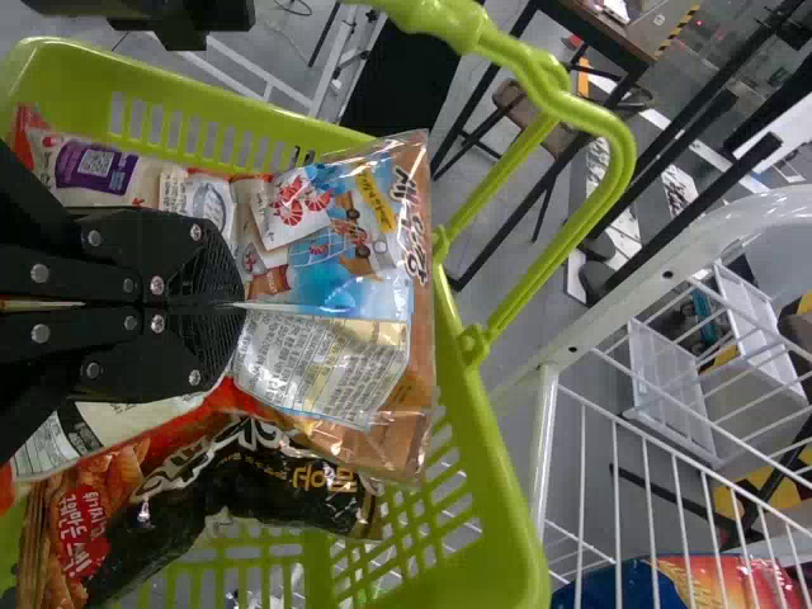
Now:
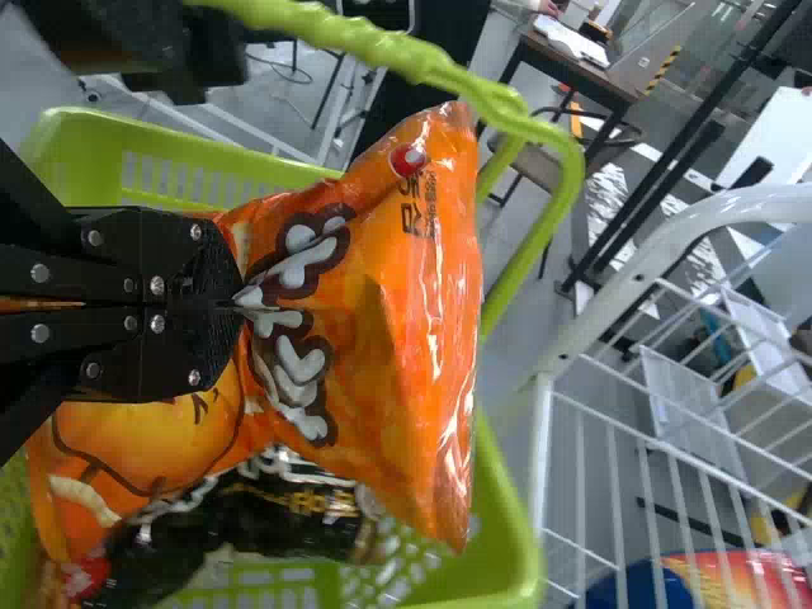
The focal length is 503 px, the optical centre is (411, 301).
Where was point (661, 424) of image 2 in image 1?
[640, 395]
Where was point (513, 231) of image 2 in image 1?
[510, 191]
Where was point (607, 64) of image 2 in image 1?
[627, 19]
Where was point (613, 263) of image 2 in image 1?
[608, 230]
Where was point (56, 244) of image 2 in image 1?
on the gripper
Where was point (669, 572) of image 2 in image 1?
[662, 575]
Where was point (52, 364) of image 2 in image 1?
on the gripper
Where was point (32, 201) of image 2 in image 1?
on the gripper
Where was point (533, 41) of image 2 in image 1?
out of view
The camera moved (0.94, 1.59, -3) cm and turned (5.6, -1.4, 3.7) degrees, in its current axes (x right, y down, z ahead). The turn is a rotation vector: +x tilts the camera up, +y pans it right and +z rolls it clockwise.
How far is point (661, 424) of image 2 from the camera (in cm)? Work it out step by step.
Match in image 1: (640, 395)
Lens distortion: small
Corrected for the turn = (640, 395) rotated by (-5.6, 1.4, -3.7) degrees = (668, 432)
Parallax in y = 432 - 424 = 8 px, too small to triangulate
Depth: about 182.6 cm
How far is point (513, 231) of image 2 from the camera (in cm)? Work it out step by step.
Match in image 1: (510, 191)
Lens distortion: small
Corrected for the turn = (510, 191) rotated by (-5.6, 1.4, -3.7) degrees = (515, 235)
Parallax in y = 235 - 231 = 4 px, too small to triangulate
Depth: about 259.4 cm
